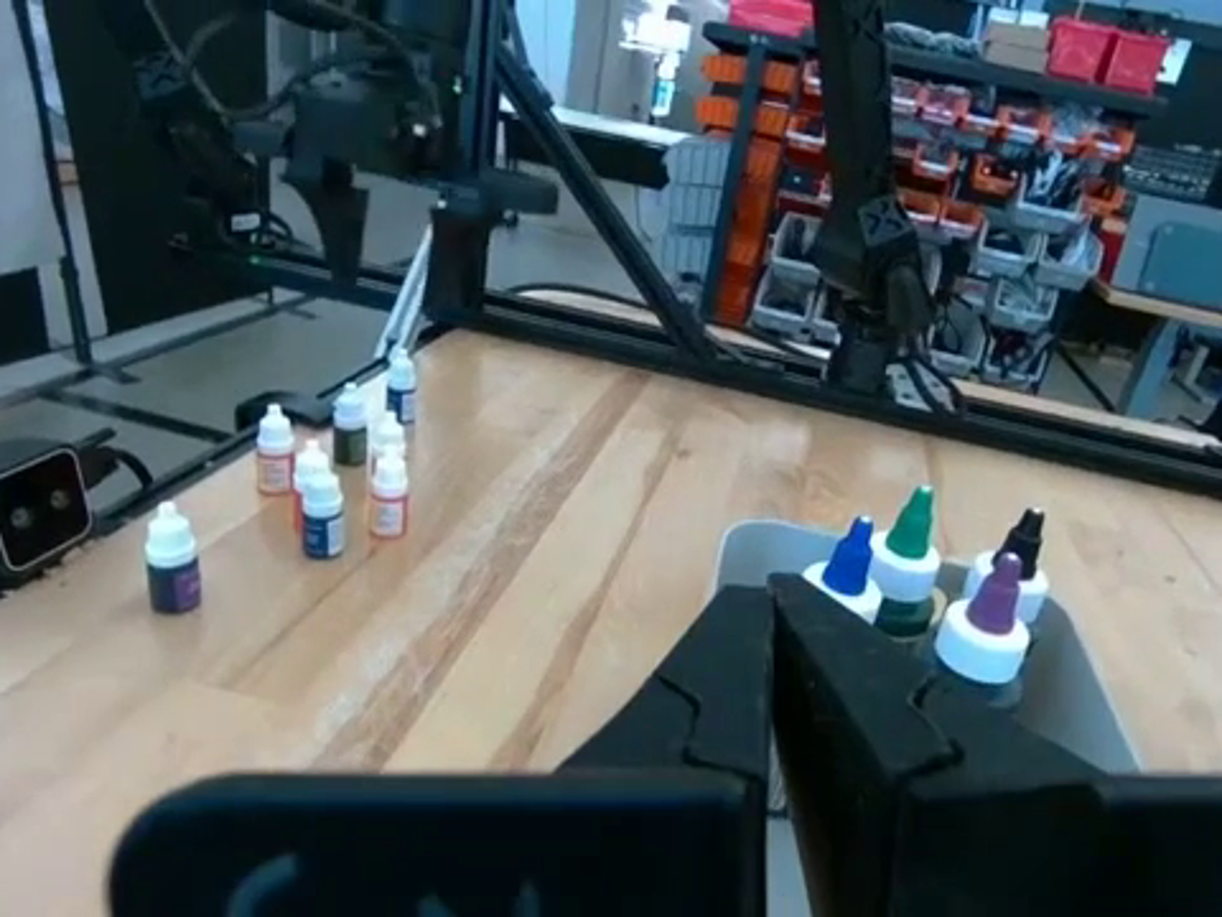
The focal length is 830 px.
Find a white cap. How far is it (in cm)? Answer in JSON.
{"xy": [169, 538], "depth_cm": 33.8}
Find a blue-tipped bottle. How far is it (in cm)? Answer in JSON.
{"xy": [838, 569], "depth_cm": 27.3}
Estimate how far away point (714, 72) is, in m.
2.414
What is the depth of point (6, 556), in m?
0.334
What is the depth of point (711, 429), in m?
0.630
